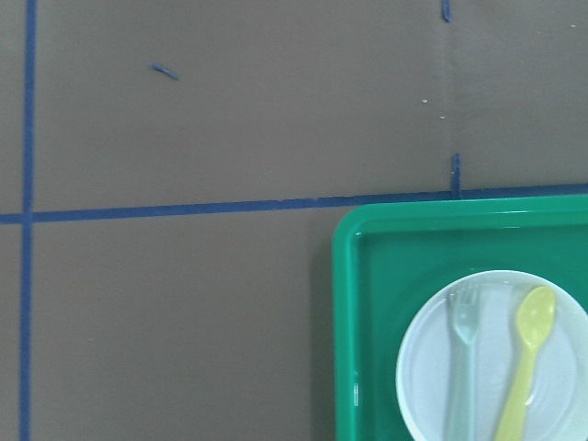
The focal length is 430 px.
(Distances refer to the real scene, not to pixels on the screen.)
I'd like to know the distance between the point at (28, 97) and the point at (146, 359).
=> 27.3 centimeters
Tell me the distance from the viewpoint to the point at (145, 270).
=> 39.8 centimeters
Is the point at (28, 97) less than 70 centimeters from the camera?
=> yes
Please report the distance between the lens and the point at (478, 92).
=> 41.3 centimeters
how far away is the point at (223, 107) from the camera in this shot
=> 40.9 centimeters
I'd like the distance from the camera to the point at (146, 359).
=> 39.3 centimeters
